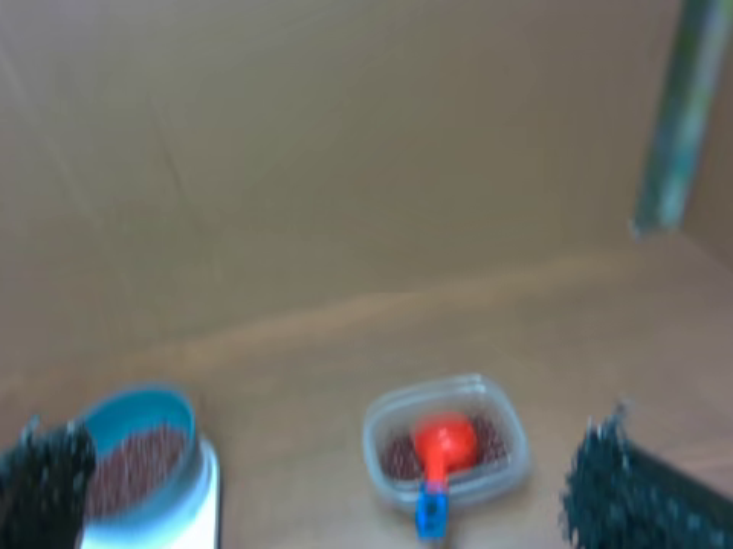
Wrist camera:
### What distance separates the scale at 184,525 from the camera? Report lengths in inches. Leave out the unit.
20.9

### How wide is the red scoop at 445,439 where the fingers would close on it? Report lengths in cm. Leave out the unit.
6.0

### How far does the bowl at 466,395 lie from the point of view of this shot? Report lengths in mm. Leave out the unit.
544

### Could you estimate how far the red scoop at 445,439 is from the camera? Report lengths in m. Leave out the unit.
0.515

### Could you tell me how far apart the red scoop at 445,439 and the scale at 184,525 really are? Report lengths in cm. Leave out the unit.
29.5

